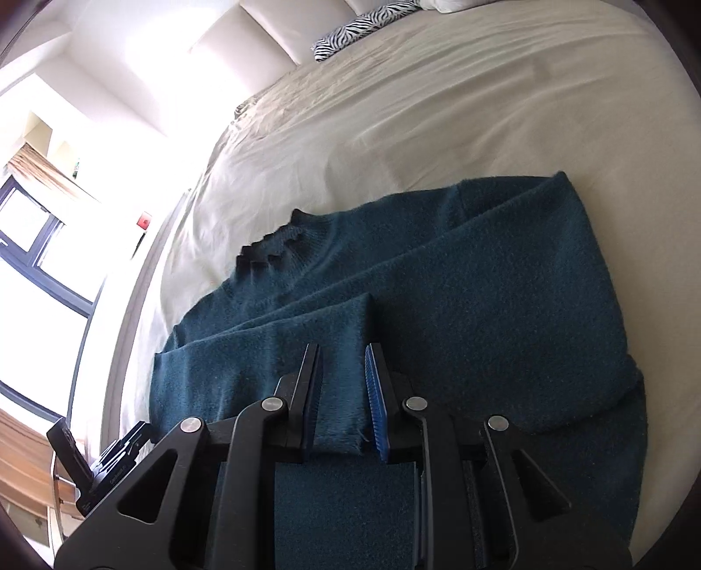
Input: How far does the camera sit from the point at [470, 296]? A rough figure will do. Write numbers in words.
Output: one hundred fifty-one millimetres
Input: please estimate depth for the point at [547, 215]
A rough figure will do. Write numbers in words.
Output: one hundred forty millimetres
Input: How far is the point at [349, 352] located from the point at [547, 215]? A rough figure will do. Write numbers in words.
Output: one hundred sixty-six millimetres
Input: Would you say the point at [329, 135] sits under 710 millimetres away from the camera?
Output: yes
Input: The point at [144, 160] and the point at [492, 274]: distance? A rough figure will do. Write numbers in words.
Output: two thousand one hundred ninety-two millimetres
